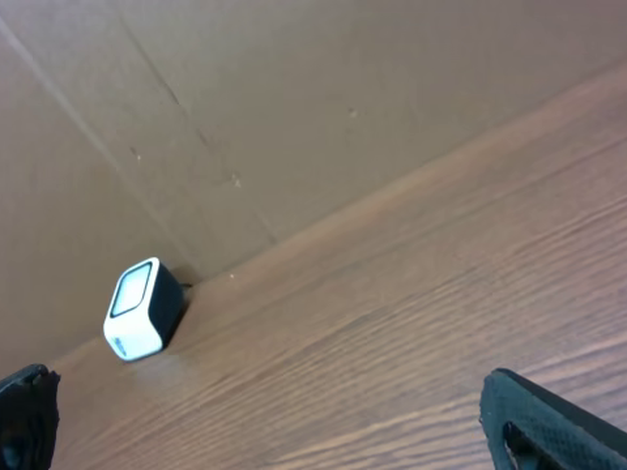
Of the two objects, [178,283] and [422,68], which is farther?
[178,283]

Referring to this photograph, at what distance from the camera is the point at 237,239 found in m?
0.668

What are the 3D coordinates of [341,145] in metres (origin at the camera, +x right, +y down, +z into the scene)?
(0.038, -0.124, 0.594)

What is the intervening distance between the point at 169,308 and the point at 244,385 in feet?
0.780

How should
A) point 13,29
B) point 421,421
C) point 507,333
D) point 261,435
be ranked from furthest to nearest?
1. point 13,29
2. point 261,435
3. point 507,333
4. point 421,421

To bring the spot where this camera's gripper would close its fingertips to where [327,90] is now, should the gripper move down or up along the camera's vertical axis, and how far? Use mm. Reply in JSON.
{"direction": "up", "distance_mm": 224}

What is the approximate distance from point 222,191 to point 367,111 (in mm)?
238

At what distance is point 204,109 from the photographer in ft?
1.872

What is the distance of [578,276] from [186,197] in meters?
0.505

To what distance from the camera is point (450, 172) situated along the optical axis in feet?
1.798

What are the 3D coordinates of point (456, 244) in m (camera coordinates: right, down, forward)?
(0.138, 0.009, 0.425)

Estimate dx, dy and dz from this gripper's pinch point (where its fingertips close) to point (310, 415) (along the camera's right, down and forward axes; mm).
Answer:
(5, 111, 247)

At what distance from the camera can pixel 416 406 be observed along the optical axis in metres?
0.301

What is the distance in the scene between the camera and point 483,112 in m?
0.572

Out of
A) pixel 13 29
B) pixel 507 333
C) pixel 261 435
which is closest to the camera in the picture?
pixel 507 333

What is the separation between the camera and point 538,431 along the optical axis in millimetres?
78

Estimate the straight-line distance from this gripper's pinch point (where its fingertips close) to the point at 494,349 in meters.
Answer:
0.255

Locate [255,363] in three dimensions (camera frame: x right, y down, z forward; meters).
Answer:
(-0.061, 0.134, 0.438)

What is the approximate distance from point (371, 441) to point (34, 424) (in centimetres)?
25.6

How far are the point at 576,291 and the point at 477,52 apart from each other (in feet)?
1.147

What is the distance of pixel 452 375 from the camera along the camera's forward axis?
0.306 meters

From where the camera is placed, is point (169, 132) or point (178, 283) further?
point (178, 283)

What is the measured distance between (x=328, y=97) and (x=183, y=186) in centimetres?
24.9

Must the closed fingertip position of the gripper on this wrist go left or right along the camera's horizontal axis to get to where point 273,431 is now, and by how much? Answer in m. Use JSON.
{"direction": "left", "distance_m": 0.025}

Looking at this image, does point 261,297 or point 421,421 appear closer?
point 421,421

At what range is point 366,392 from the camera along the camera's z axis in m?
0.332

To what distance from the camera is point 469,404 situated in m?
0.282
